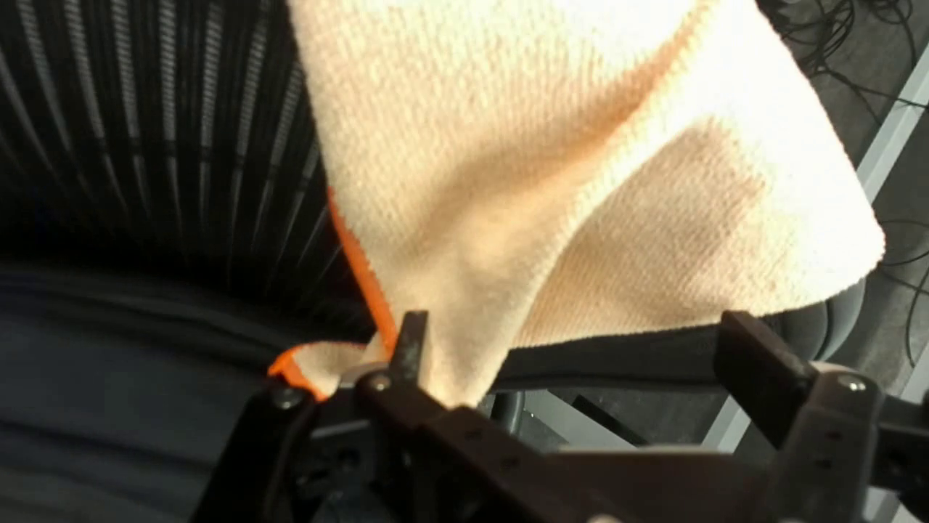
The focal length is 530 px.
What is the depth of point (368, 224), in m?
0.147
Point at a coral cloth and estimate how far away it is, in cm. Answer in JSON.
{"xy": [595, 182], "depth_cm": 12.7}
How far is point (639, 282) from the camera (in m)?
0.164
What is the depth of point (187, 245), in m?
0.217
